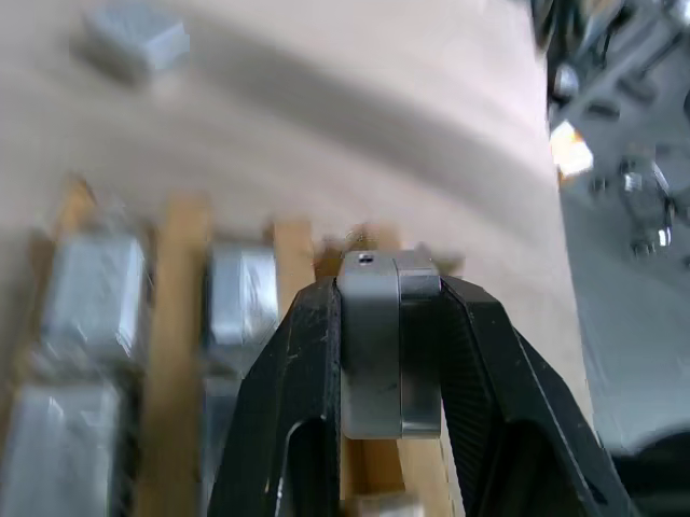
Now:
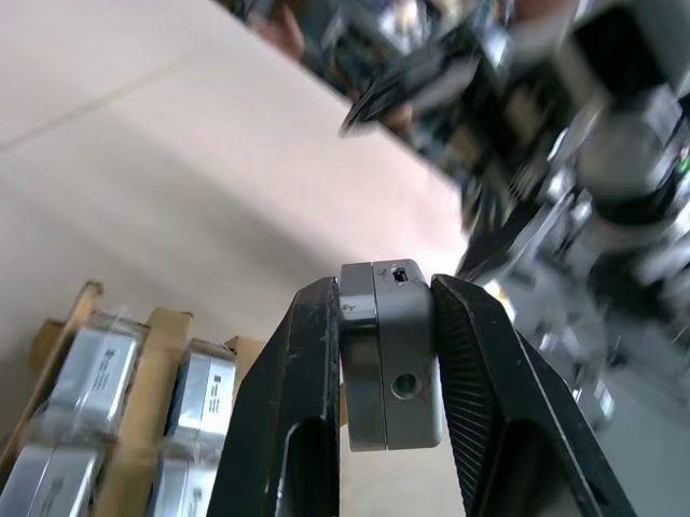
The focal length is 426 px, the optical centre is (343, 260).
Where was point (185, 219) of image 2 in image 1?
[190, 85]
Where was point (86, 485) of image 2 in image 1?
[113, 423]
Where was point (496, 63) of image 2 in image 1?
out of view
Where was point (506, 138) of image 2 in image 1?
out of view
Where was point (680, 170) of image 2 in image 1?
out of view
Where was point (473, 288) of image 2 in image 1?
on the gripper
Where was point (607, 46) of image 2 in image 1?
out of view
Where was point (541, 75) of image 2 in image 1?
out of view
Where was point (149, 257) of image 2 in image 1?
[154, 139]
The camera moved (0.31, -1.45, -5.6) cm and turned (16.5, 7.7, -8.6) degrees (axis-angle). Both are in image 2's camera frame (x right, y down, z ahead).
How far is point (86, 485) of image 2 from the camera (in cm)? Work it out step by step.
Match in image 1: (113, 423)
Lens distortion: small
Corrected for the turn = (113, 423) rotated by (-16.5, -7.7, 8.6) degrees = (-57, 558)
Shift in x = -57 - 86 = -143 px
Pixels from centre = -57 - 343 = -400 px
Depth = (focal length · move right - pixels from centre · move ahead) / shift = (426 · 0.31 - (-400) · (-5.6)) / (-143) = (132.06 - 2240) / (-143) = -2107.94 / (-143) = 14.7 cm
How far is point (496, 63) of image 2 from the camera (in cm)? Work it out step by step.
Match in image 1: out of view, so can't triangulate
Depth by eye ≈ 17.4 cm
